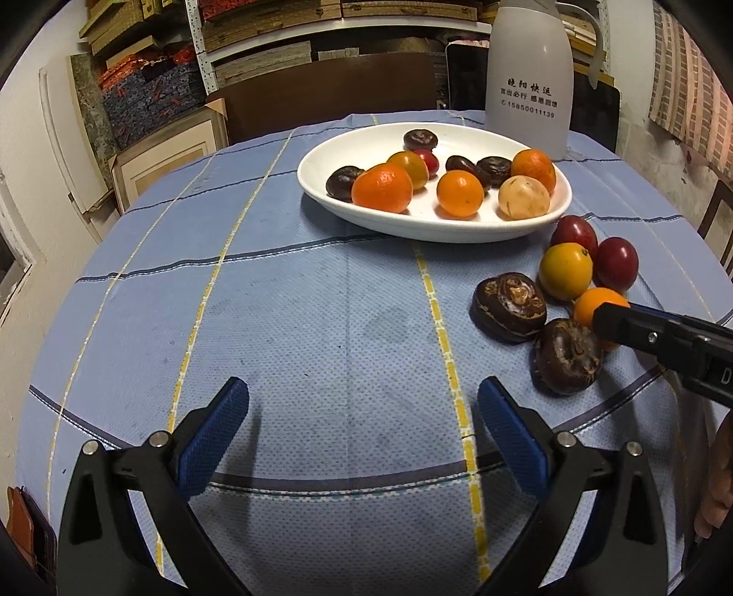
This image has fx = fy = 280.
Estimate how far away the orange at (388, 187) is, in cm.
19.5
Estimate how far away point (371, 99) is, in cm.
87.6
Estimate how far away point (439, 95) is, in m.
0.873
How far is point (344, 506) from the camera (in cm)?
9.7
